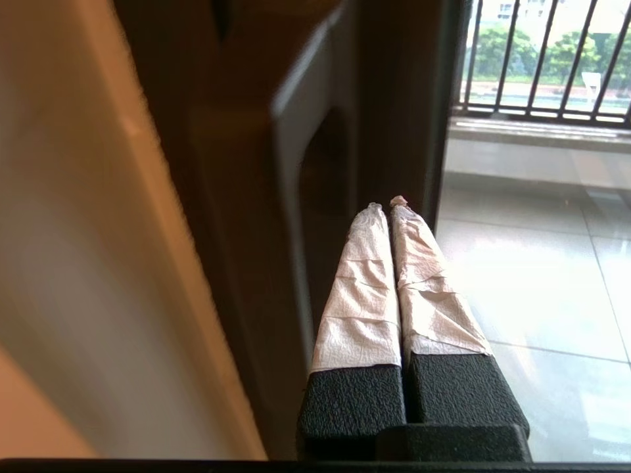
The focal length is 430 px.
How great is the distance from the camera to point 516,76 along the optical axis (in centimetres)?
175.7

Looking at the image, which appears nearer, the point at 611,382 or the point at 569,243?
the point at 611,382

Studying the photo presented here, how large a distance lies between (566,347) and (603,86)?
1111 millimetres

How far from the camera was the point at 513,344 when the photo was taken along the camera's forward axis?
1282mm

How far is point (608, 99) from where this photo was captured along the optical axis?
5.458 ft

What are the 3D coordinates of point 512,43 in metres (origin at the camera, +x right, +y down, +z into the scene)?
(0.806, -0.792, 1.683)

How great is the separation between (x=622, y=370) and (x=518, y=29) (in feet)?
4.319

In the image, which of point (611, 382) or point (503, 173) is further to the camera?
point (503, 173)

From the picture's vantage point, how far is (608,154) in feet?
5.407

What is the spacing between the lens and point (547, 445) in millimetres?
1044

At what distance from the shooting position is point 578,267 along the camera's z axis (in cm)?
149.3

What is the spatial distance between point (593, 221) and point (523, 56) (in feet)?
2.425

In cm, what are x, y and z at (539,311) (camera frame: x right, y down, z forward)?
(75.6, 25.4, 137.1)

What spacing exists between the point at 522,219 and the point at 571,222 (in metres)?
0.191

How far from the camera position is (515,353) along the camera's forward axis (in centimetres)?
125.7

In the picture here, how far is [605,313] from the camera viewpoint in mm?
1332

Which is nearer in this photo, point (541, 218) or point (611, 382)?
point (611, 382)
